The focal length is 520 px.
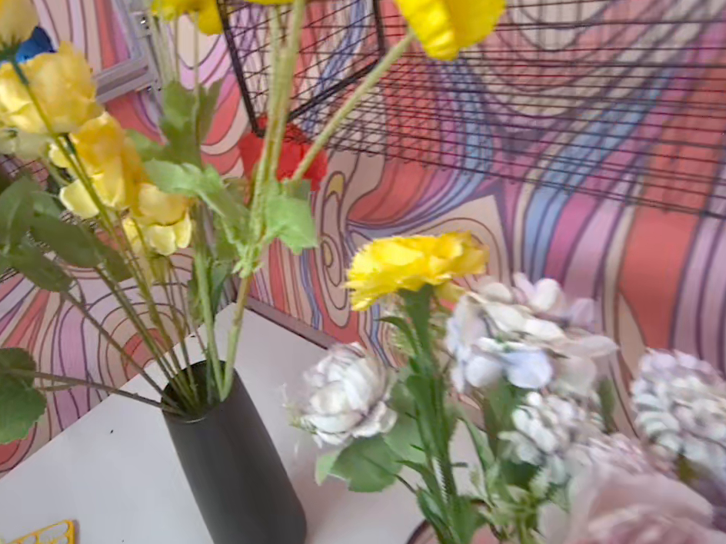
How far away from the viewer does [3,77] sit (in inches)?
10.34

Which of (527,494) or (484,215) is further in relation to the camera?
(484,215)

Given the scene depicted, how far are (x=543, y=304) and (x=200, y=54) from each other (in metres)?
0.603

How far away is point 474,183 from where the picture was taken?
20.95 inches

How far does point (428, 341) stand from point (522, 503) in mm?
84

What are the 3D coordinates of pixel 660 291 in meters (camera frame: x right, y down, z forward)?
(0.238, 0.019, 0.460)

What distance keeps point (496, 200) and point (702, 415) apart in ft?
1.078

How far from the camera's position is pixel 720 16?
362 millimetres

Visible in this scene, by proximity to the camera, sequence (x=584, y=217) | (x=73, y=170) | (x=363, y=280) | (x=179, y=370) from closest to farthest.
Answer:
(x=363, y=280), (x=73, y=170), (x=179, y=370), (x=584, y=217)

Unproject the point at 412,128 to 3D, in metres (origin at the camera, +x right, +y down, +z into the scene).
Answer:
(0.045, -0.131, 0.550)

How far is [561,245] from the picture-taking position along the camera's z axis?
0.501 m

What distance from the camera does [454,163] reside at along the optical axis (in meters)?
0.537

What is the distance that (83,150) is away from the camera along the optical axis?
1.060ft

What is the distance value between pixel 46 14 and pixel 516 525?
75.4 centimetres

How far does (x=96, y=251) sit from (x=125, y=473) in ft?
1.180

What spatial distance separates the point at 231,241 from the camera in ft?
1.041

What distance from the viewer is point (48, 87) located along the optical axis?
0.269m

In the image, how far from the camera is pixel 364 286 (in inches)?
10.55

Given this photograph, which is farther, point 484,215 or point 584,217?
point 484,215

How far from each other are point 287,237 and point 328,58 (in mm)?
335

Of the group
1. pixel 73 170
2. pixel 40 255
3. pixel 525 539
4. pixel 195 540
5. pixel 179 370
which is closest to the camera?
pixel 525 539

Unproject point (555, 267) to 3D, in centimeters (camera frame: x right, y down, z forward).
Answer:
(17.5, 0.0, 51.4)
